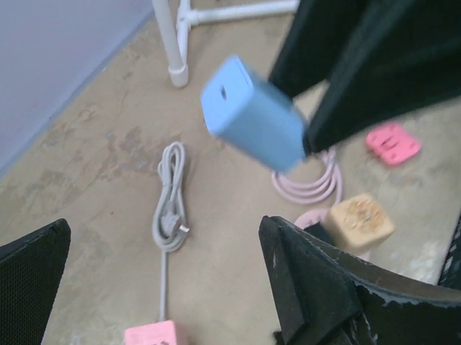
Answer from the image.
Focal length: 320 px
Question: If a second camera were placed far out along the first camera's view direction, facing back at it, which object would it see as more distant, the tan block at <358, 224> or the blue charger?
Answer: the blue charger

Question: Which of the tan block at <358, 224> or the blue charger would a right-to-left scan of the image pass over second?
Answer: the blue charger

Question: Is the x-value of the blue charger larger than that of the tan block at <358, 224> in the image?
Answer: no

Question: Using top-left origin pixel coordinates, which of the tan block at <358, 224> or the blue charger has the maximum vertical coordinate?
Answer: the tan block

